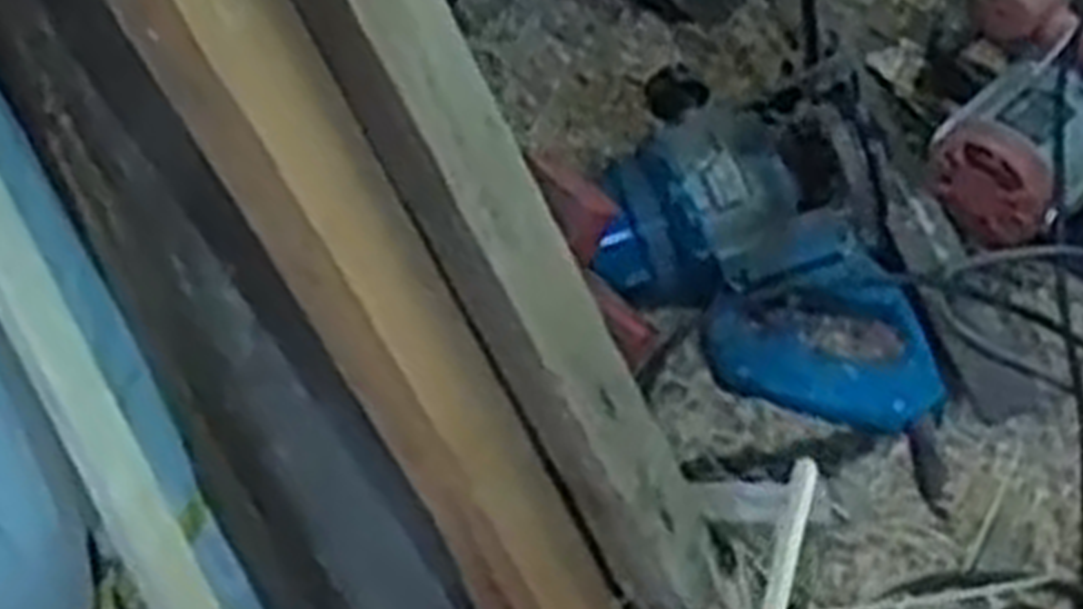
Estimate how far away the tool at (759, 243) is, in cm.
108.6
